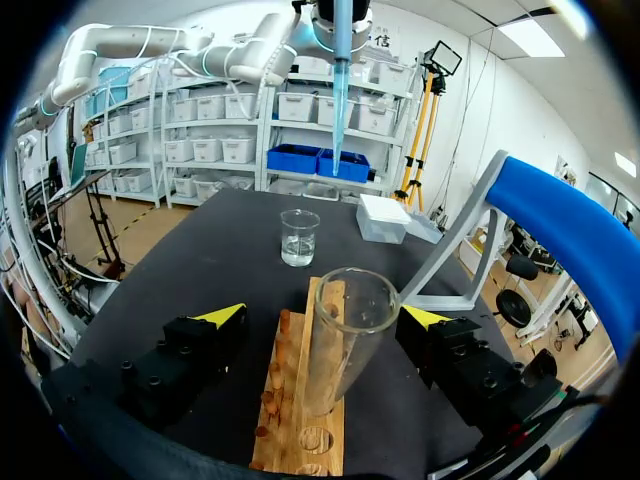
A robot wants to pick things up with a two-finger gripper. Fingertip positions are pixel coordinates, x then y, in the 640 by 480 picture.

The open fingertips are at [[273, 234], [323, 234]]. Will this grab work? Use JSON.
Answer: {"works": true}

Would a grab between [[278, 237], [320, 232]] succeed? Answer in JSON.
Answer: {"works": true}

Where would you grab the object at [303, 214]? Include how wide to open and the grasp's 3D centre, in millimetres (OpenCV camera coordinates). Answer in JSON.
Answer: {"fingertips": [[273, 231], [323, 236]], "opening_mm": 87, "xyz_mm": [-44, 0, 361]}

